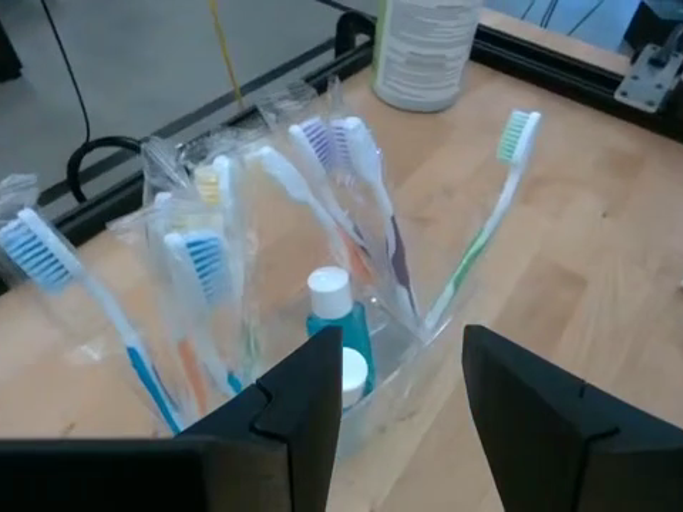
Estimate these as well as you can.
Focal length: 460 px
Q1. Checking: how far is pixel (268, 81) from the cup located at (390, 361), in cm? Just the number.
A1. 206.1

Q2. What's the depth to the cup located at (390, 361), in cm? Just the number.
A2. 32.0

Q3. How much farther from the viewer is pixel (29, 140) than pixel (437, 353), in cm? Just the number.
A3. 144.8

Q4. What is the distance between pixel (426, 451) and pixel (135, 76), measured point to point, in cm? Just the number.
A4. 227.4

Q5. How much further away from here is pixel (135, 76) than pixel (108, 171), in cm? Just the number.
A5. 50.1

